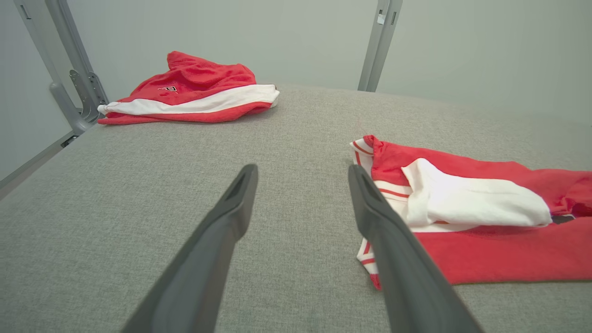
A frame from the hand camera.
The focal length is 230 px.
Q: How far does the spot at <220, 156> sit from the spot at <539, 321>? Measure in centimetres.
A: 34.6 cm
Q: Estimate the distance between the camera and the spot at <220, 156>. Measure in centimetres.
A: 27.8 cm
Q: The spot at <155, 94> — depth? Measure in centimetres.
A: 34.9 cm
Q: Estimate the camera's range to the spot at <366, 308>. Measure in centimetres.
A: 17.6 cm
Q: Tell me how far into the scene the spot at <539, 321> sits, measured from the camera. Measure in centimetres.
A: 17.4 cm
